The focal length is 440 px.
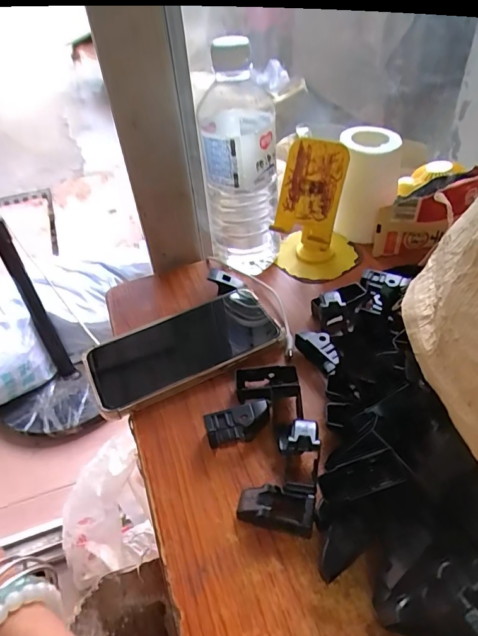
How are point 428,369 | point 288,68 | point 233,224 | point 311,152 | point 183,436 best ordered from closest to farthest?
point 428,369 < point 183,436 < point 311,152 < point 233,224 < point 288,68

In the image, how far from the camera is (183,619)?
25.0 cm

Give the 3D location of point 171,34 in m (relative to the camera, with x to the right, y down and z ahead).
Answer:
(-0.058, -0.244, 0.376)

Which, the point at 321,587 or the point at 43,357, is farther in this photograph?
the point at 43,357

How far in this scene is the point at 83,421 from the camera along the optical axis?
1018 mm

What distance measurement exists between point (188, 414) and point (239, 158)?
222mm

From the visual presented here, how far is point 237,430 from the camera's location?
0.330 meters

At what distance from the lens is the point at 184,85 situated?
0.422m

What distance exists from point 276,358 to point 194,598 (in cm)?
19.3

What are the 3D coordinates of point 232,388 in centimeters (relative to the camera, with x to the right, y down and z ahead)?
(-0.6, 5.9, 36.6)

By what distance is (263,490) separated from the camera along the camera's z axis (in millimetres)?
286

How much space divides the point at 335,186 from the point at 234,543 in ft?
1.022

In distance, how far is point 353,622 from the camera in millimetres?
244

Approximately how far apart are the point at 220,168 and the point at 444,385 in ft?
0.887

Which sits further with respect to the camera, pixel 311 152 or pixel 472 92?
pixel 472 92

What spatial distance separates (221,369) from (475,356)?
21.1cm

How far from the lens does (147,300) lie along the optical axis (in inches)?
17.49

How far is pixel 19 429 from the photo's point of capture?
1.023 metres

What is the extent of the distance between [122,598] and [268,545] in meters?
0.106

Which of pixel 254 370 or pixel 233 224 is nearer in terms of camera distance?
pixel 254 370

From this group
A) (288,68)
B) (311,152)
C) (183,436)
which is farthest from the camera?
(288,68)

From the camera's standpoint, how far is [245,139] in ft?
1.238

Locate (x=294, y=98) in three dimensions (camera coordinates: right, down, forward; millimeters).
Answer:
(171, -683, 1360)
